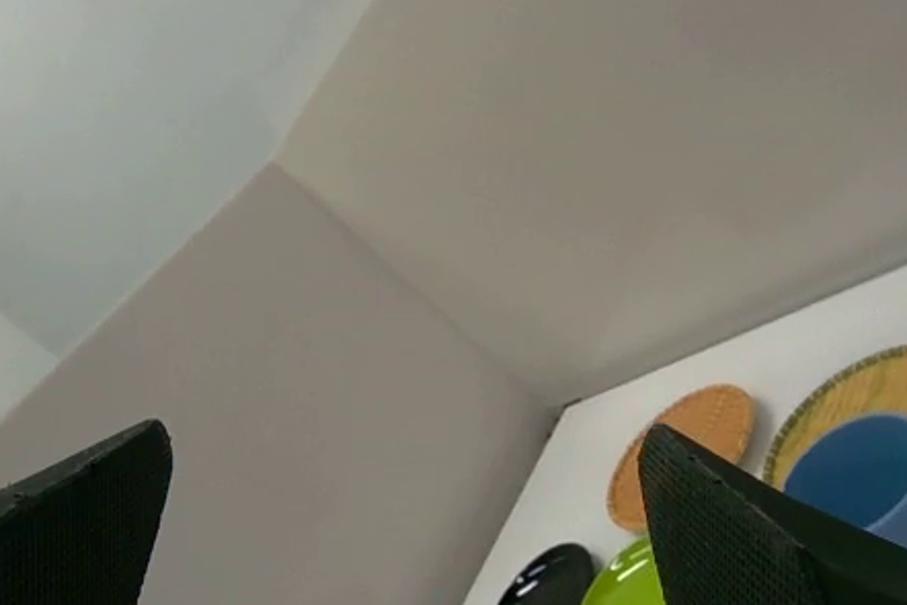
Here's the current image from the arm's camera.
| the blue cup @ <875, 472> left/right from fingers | Right 25 cm |
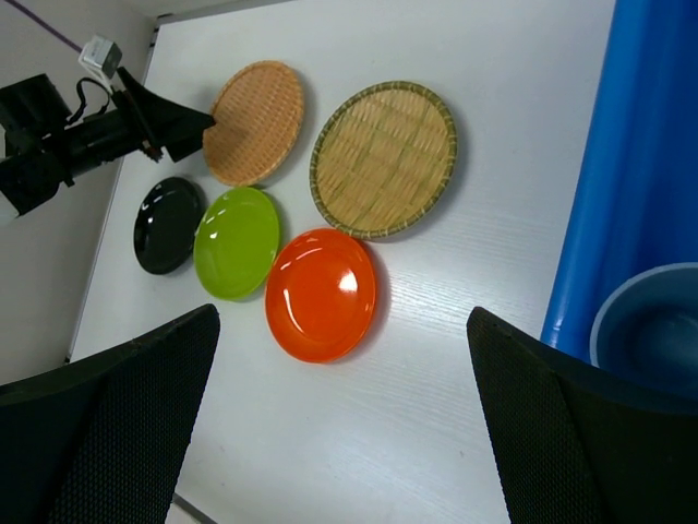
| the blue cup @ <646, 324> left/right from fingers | Right 22 cm |
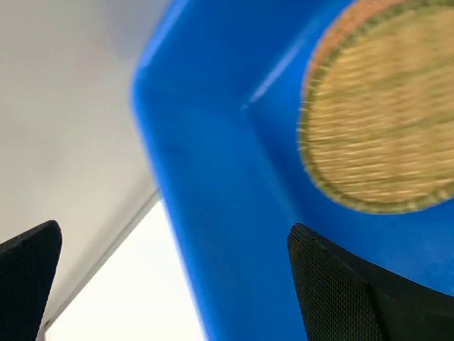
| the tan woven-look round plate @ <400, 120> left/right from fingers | Right 17 cm |
